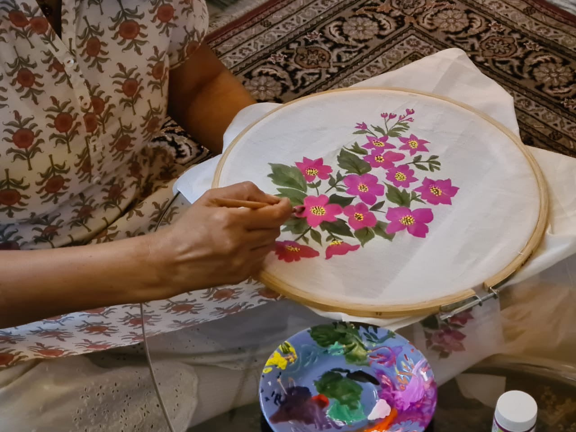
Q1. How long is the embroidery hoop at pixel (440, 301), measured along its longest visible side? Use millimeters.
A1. 301 millimeters

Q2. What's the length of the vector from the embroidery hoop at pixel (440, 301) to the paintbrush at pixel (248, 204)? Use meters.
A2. 0.196 meters

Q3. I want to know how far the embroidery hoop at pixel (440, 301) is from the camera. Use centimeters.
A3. 79.1 centimeters

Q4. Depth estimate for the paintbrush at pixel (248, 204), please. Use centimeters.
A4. 82.1 centimeters

